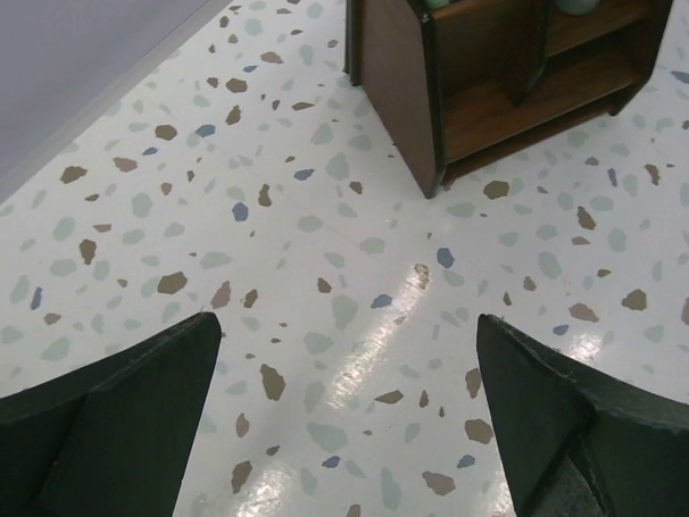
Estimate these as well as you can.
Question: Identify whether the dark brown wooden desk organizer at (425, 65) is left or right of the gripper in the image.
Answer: right

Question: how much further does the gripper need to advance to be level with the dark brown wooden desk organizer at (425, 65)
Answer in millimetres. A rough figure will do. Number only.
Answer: 162

